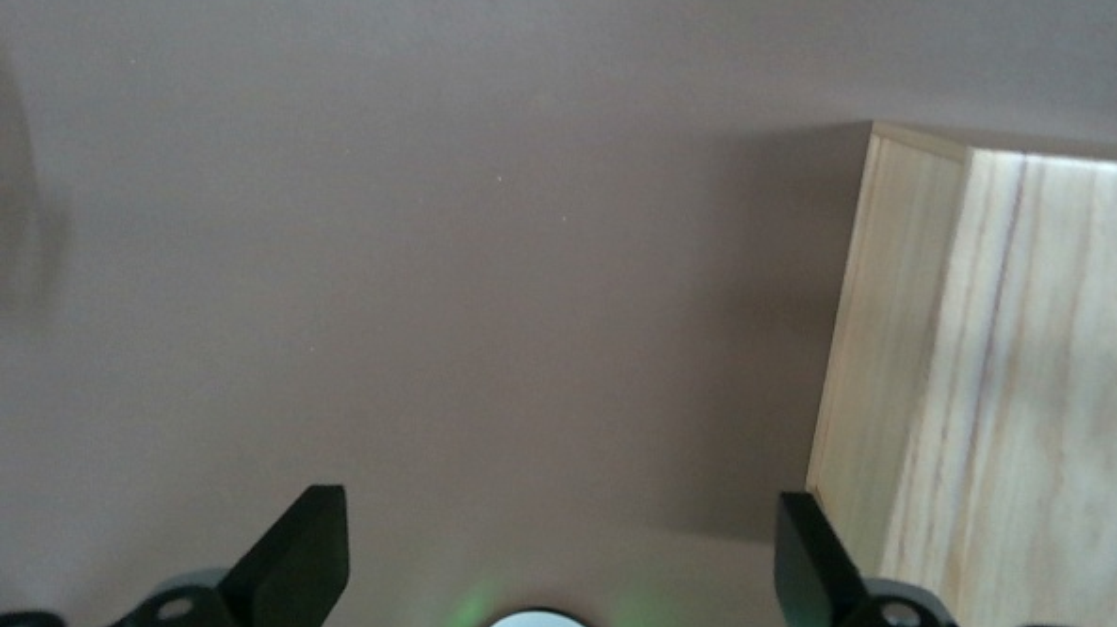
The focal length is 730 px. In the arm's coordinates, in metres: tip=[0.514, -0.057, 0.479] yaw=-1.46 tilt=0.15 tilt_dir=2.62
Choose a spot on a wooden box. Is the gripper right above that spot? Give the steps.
Wooden box: pixel (1018, 401)
Where the gripper would land: (647, 211)
Offset right in the picture ≈ 0.228 m
Offset up in the picture ≈ -0.085 m
Picture right, in the arm's axes = (cos(yaw), sin(yaw)) = (cos(-1.46), sin(-1.46)) = (0.111, -0.994)
Picture up, in the arm's axes = (-sin(yaw), cos(yaw)) = (0.994, 0.111)
Move = offset right × picture right + offset up × picture up = 0.228 × (0.111, -0.994) + (-0.085) × (0.994, 0.111) = (-0.059, -0.236) m
Goal = tip + move = (0.514, -0.057) + (-0.059, -0.236) = (0.455, -0.293) m
Distance to move = √((-0.059)² + (-0.236)²) = 0.243 m
Lined up (within 0.02 m)? 0.243 ≥ 0.02, so no
